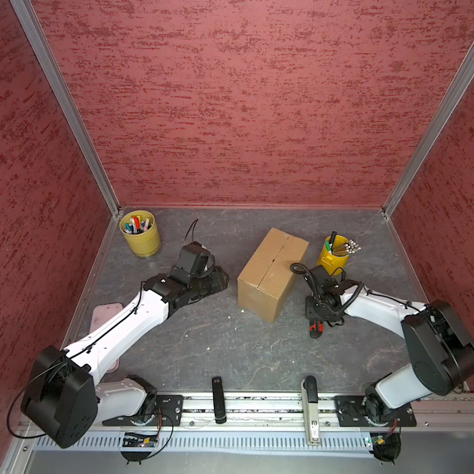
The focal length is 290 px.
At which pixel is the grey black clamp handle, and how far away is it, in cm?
(309, 384), 75.0 cm
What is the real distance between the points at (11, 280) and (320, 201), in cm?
109.4
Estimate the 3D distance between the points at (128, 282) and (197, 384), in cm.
42.7
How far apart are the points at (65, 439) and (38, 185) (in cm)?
65.7
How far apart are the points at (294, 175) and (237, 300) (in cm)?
53.9
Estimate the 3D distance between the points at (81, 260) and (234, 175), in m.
0.648
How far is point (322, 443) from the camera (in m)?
0.717
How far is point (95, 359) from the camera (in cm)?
43.3
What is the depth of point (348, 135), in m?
0.996
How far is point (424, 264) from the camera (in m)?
1.042
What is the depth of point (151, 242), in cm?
98.1
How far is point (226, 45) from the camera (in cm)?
77.8
